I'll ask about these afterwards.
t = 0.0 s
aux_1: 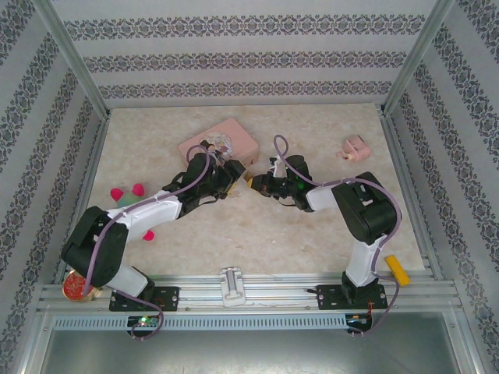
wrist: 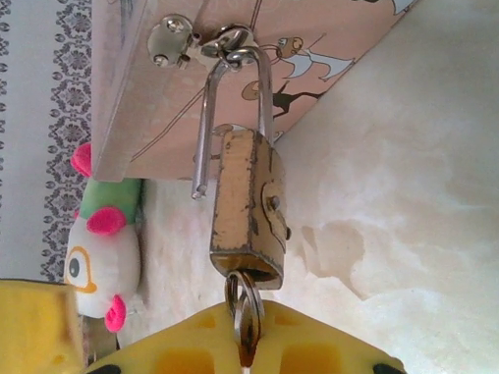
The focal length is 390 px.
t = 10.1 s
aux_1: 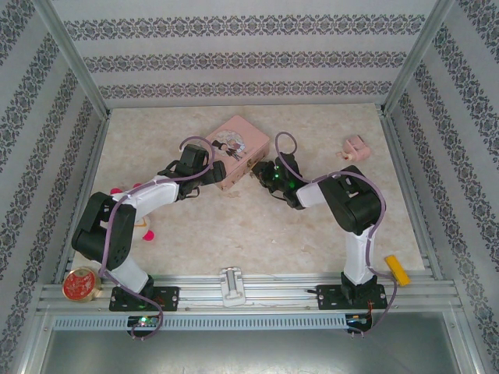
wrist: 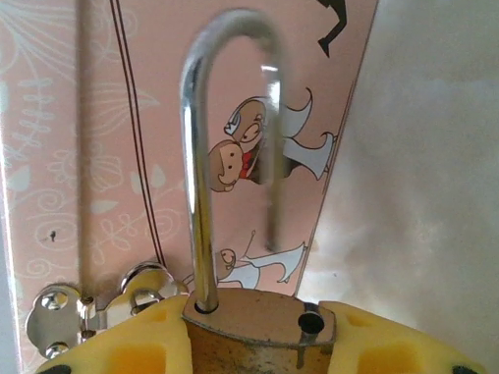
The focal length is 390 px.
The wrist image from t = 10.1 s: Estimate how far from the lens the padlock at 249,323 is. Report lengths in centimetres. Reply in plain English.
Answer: The padlock at 249,323 appears at a camera distance of 7.9 centimetres.
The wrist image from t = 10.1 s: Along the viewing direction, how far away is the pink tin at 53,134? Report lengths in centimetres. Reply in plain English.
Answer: Seen from the camera, the pink tin at 53,134 lies at a depth of 7.2 centimetres.
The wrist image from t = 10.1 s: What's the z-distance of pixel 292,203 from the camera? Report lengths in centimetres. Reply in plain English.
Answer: The depth of pixel 292,203 is 11.4 centimetres.
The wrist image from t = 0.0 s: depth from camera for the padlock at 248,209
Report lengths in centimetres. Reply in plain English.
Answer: The padlock at 248,209 sits 7.6 centimetres from the camera.
